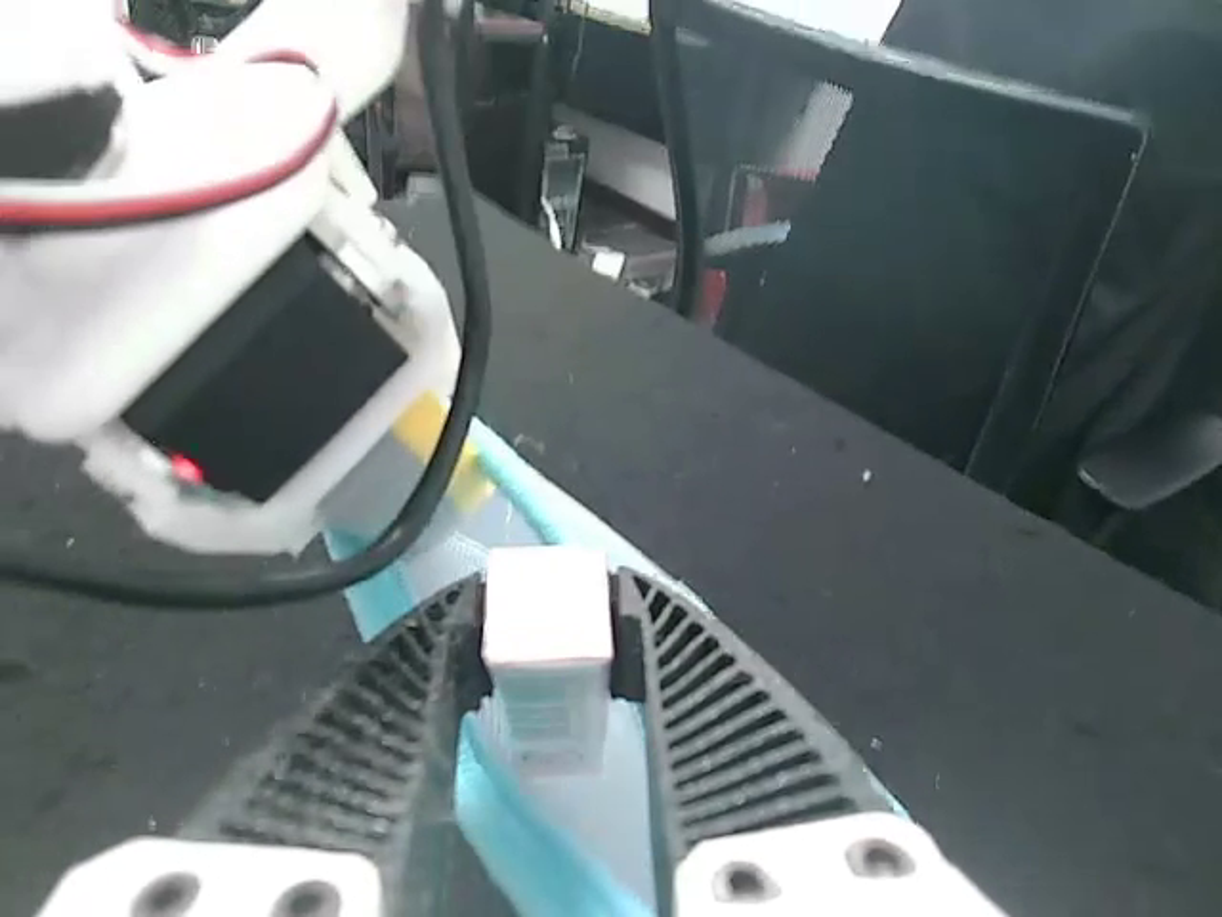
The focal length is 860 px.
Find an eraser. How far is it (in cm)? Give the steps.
Location: (548, 669)
Opposite edges: (484, 662), (611, 662)
Apparent size = 611 - 484 = 127 px
Physical size ≈ 1.7 cm
Depth = focal length * physical size / apparent size = 860 * 1.7 / 127 = 11.5 cm
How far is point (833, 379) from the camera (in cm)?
77.2
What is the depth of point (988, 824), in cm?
29.5
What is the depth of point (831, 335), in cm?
75.7
